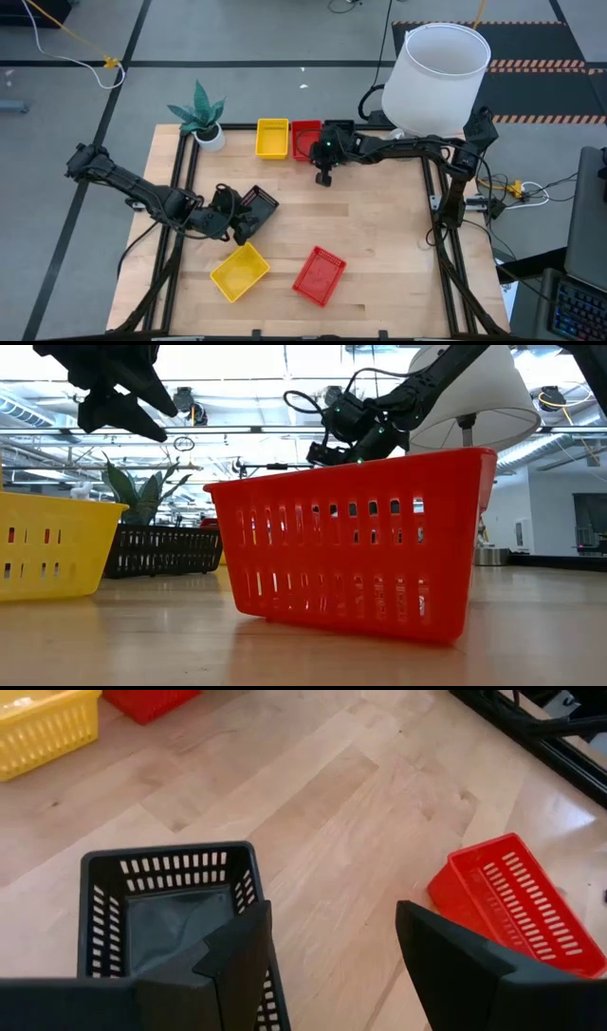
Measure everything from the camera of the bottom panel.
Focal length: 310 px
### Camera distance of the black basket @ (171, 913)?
0.245 metres

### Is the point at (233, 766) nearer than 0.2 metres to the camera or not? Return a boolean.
false

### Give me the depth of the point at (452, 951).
0.072 metres

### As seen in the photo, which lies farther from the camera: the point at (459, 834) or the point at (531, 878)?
the point at (459, 834)

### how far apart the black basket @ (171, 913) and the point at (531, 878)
0.356 metres

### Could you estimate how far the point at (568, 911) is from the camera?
0.301 metres

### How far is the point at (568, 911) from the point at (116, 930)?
0.403 metres

